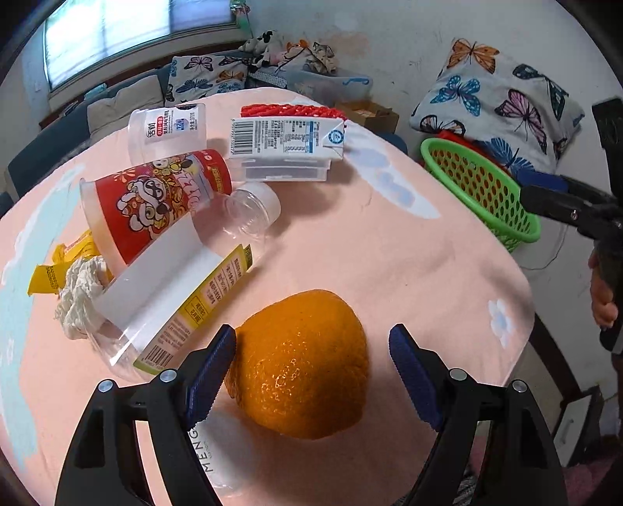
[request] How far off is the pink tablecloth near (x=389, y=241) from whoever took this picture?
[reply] roughly 7.8in
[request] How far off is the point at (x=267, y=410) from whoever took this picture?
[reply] roughly 3.5in
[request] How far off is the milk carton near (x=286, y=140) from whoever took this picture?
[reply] roughly 7.7in
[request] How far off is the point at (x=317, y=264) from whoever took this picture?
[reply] roughly 7.0in
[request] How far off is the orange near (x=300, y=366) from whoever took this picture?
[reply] roughly 3.9in
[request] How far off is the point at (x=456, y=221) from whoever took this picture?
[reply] roughly 9.0in
